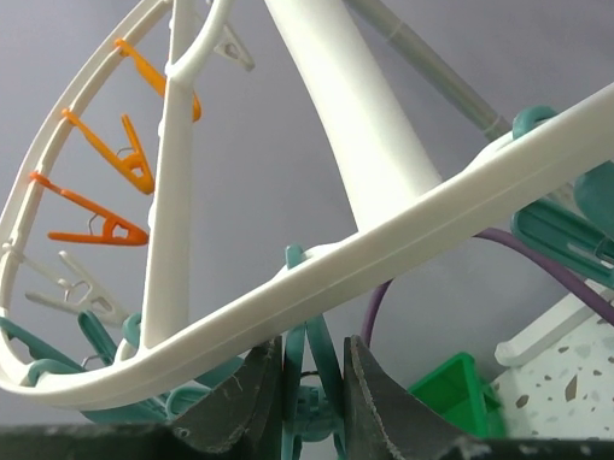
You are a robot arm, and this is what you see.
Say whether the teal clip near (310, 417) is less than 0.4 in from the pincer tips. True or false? False
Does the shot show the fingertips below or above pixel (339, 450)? Above
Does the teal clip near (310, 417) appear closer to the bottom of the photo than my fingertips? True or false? True
